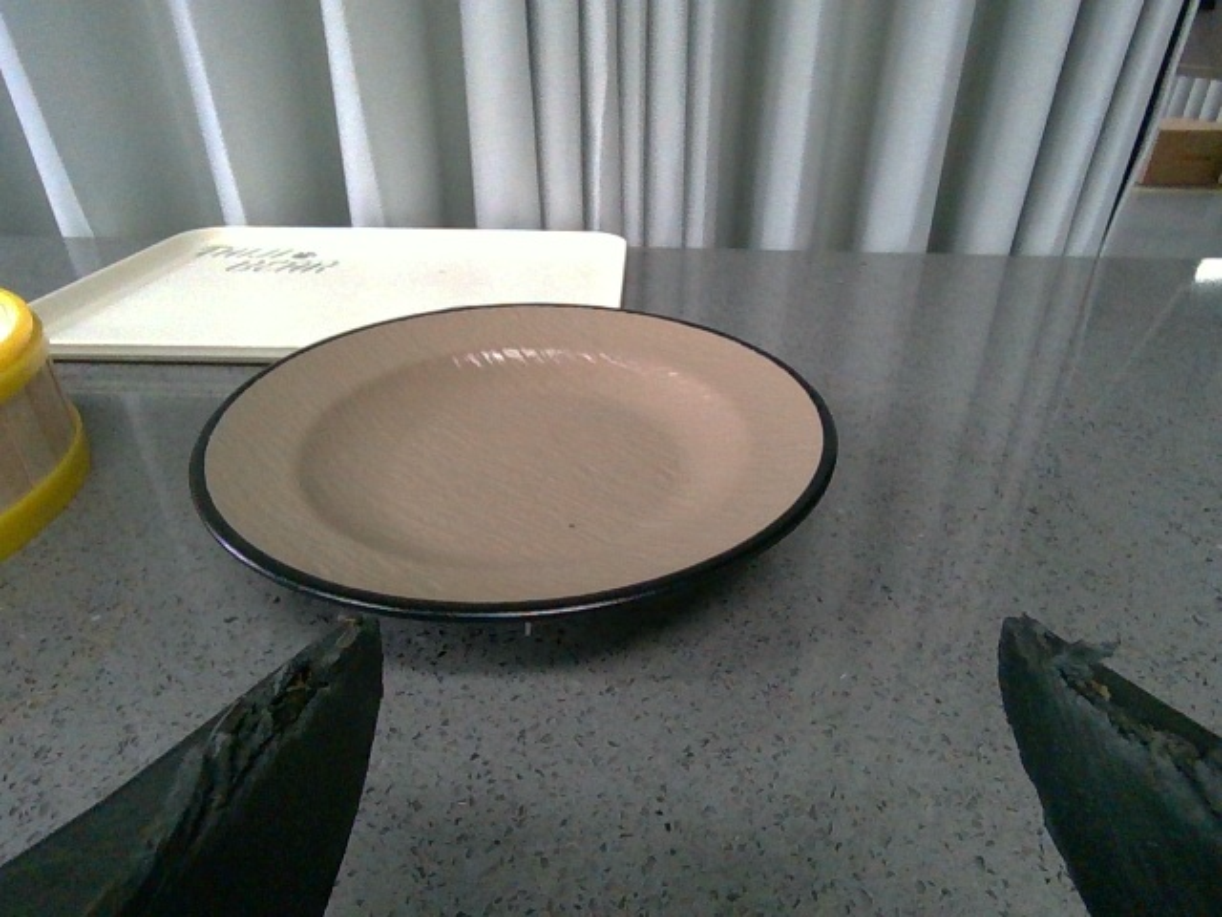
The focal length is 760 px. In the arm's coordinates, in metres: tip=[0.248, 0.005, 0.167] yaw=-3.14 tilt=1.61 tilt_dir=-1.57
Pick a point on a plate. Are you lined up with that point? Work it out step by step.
Plate: at (482, 463)
Where the gripper would land if lowered vertically: below the image
Gap right in the image ≈ -0.064 m
Gap up in the image ≈ 0.198 m
Image right, in the arm's axes = (cos(yaw), sin(yaw)) = (cos(-3.14), sin(-3.14)) = (-1.000, -0.002)
Image up, in the arm's axes = (-sin(yaw), cos(yaw)) = (0.002, -1.000)
Move = gap right × image right + gap up × image up = -0.064 × (-1.000, -0.002) + 0.198 × (0.002, -1.000) = (0.064, -0.198) m
New position = tip + move = (0.248, 0.005) + (0.064, -0.198) = (0.312, -0.193) m
Distance to move = √(0.064² + (-0.198)²) = 0.208 m
Lined up (within 0.02 m)? 0.208 ≥ 0.02, so no
